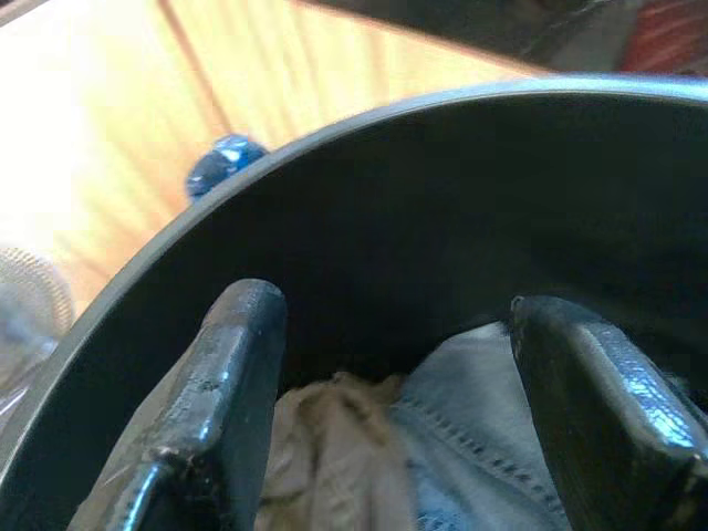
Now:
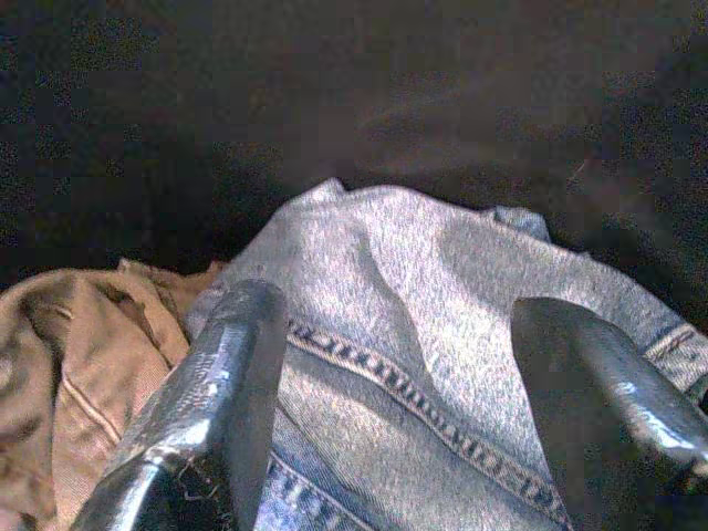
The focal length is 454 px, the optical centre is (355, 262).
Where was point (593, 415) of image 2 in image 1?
on the gripper
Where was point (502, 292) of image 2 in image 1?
hidden
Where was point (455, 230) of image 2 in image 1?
hidden
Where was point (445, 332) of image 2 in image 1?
hidden
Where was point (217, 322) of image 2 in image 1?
on the gripper
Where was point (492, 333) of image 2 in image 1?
hidden
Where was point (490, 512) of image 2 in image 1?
out of view
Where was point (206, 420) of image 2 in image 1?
on the gripper
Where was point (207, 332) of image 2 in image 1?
on the gripper
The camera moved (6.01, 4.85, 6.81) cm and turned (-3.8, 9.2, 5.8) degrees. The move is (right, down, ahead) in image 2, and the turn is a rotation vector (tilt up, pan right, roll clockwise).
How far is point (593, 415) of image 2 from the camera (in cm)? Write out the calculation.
In image 1: it moves with the camera, so can't triangulate
Depth ≈ 6.9 cm
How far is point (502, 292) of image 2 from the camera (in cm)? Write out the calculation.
In image 1: hidden, so can't triangulate
Depth ≈ 20.0 cm
